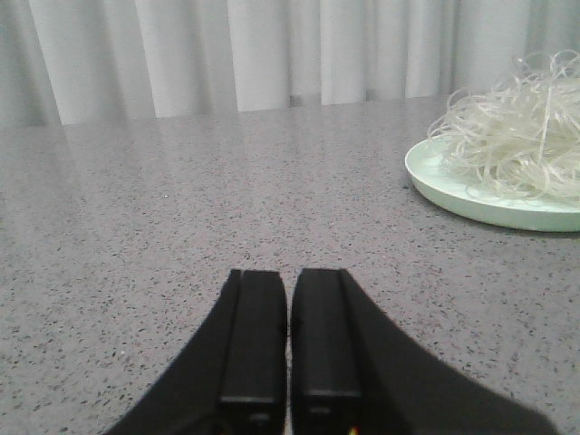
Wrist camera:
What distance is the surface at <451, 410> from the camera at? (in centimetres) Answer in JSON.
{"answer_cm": 6.1}
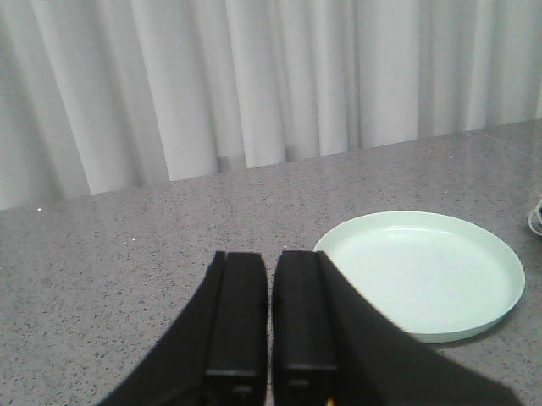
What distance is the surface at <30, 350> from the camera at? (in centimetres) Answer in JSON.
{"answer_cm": 37.9}
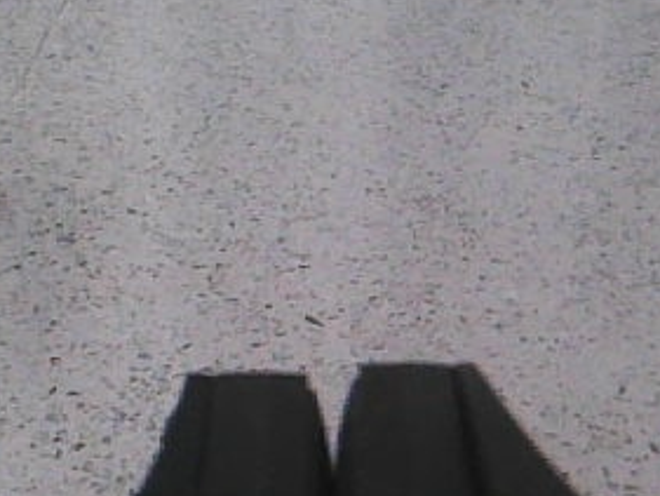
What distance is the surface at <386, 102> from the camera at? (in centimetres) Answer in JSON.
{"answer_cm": 44.7}
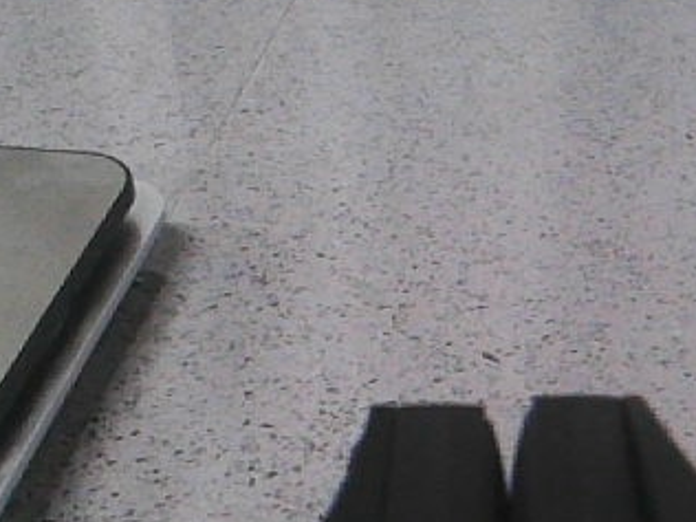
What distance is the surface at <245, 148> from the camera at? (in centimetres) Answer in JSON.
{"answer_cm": 45.2}
